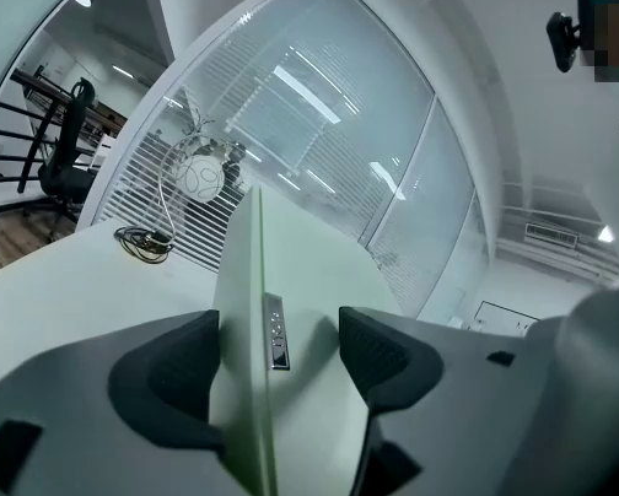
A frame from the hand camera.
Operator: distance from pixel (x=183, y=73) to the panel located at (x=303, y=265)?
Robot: 72 cm
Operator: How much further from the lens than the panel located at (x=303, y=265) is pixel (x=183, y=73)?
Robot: 24 cm
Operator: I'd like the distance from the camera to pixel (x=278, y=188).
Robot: 65 cm
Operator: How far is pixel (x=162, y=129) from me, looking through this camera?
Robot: 40 cm
